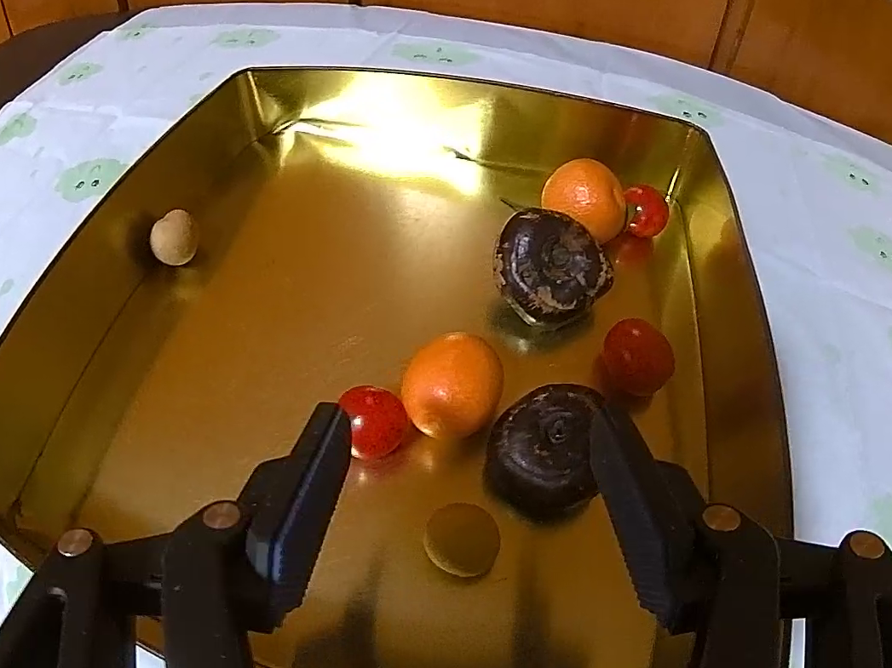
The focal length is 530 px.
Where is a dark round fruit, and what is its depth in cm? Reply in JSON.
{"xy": [550, 267], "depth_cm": 20.9}
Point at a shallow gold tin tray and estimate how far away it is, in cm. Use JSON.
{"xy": [347, 198], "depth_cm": 27.5}
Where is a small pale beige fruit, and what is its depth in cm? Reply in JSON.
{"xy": [172, 232], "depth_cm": 22.3}
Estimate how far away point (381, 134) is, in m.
0.303
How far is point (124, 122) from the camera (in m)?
0.331
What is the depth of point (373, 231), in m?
0.261
